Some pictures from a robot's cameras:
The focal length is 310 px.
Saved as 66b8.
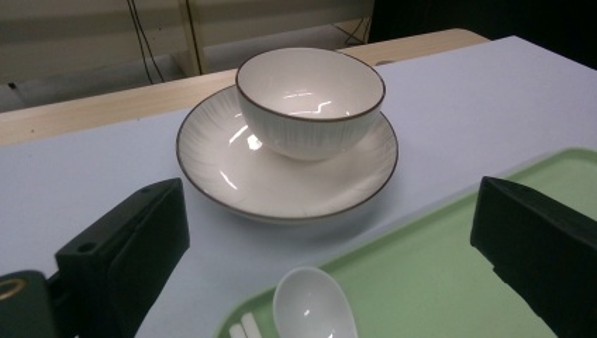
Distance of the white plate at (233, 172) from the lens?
roughly 25.5 cm

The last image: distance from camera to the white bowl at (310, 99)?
roughly 28.5 cm

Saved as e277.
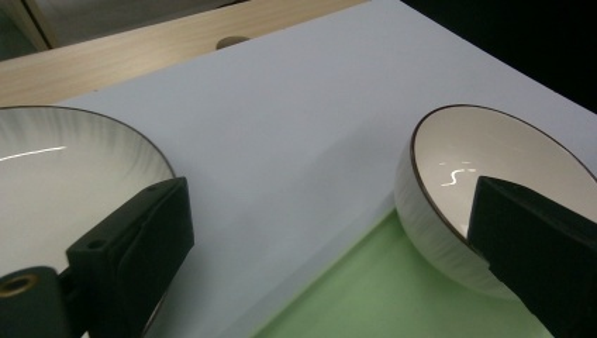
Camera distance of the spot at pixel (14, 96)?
roughly 25.7 cm

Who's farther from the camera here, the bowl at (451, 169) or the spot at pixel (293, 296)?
the bowl at (451, 169)

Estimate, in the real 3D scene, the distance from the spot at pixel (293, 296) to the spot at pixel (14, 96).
roughly 28.6 cm

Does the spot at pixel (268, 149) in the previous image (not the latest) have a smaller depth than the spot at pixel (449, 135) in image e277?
no

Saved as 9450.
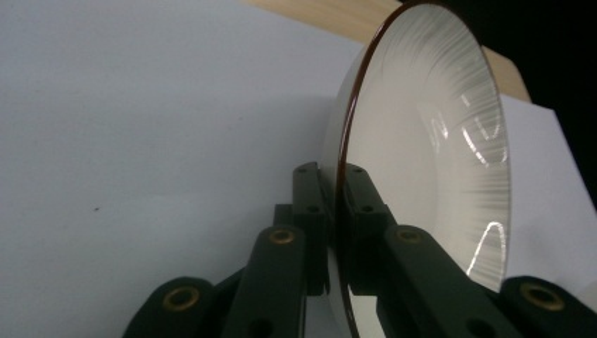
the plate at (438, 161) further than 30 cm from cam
no

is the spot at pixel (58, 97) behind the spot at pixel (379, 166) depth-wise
no

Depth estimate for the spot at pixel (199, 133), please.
roughly 13.0 cm

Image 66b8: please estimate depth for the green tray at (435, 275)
roughly 20.0 cm

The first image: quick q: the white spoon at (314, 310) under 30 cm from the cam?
yes

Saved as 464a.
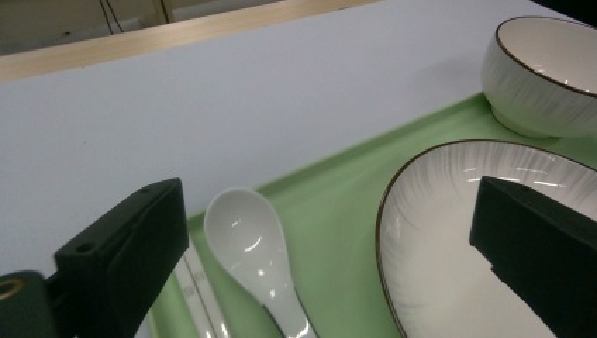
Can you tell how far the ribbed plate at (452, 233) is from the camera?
roughly 19.9 cm

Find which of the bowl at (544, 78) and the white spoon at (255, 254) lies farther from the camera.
the bowl

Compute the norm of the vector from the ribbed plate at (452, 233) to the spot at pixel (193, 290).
roughly 16.3 cm

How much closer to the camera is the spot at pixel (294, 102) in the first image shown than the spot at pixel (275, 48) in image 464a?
4.8 cm

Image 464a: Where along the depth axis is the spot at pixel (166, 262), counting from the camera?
roughly 7.7 cm

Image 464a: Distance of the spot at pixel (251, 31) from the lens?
roughly 35.1 cm

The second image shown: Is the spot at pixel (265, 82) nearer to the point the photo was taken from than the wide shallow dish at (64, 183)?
no

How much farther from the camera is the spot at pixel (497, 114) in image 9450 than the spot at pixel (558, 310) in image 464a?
12.5 cm

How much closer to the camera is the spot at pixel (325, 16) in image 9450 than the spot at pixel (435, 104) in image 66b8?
10.3 cm

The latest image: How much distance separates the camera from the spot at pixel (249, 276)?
roughly 16.3 cm

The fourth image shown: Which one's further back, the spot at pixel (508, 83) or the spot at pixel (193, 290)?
the spot at pixel (508, 83)

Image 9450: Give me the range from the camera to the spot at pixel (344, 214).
roughly 8.4 cm

